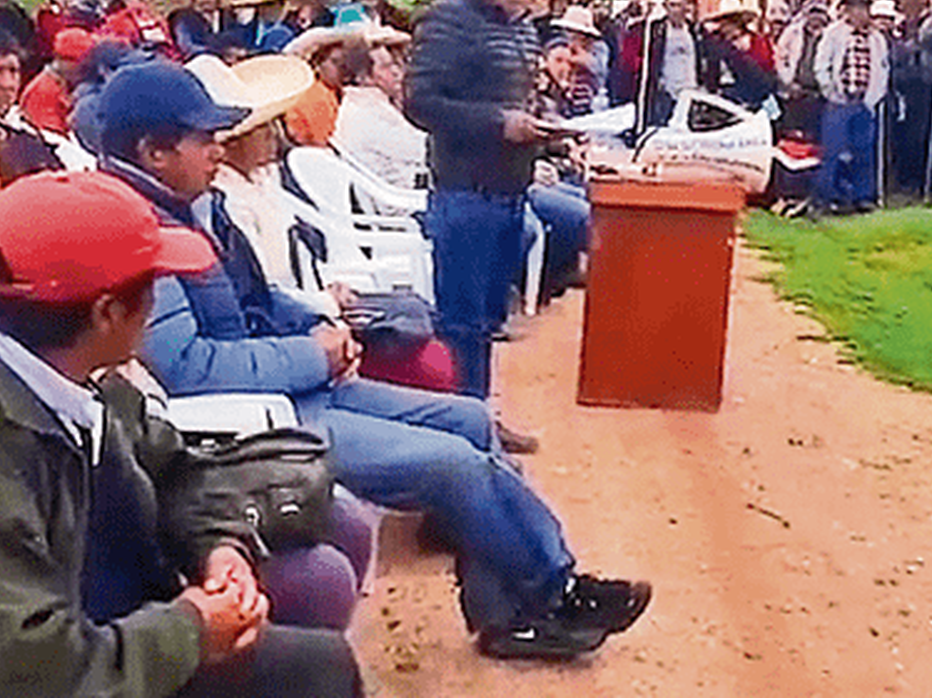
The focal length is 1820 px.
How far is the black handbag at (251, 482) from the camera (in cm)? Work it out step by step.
Opposite edges: (186, 465), (328, 465)
Physical span ≈ 24.3 cm
Apparent span = 328 - 186 = 142 px
Depth = focal length * physical span / apparent span = 1820 * 24.3 / 142 = 311.5 cm
